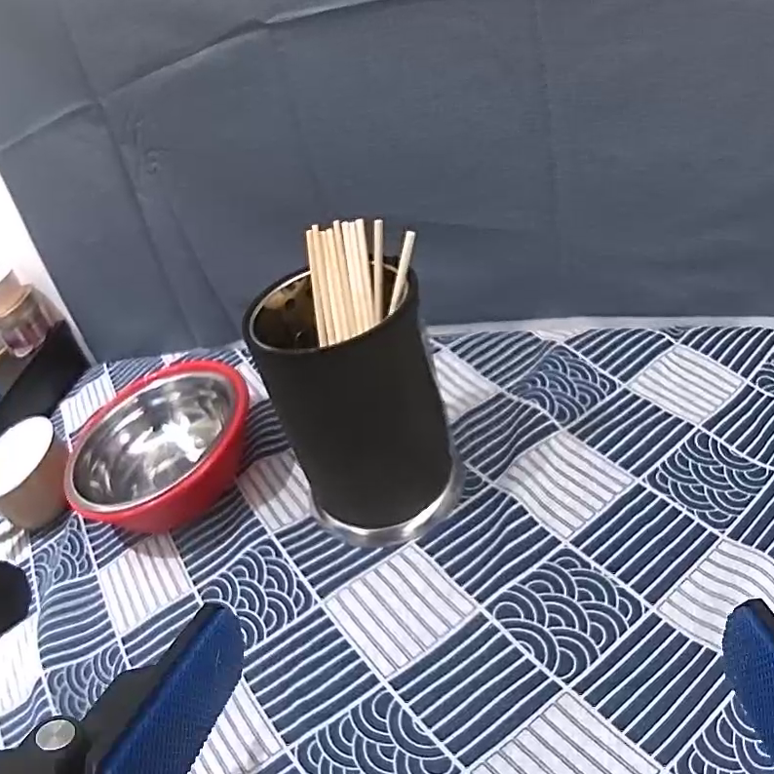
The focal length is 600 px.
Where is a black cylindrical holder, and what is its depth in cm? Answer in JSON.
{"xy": [360, 405], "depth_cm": 33.4}
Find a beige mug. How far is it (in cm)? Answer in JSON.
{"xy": [19, 480], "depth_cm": 41.6}
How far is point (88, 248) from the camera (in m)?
0.53
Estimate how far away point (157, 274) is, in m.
0.55
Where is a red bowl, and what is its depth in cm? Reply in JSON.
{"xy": [186, 497], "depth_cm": 39.8}
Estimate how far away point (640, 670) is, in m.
0.32
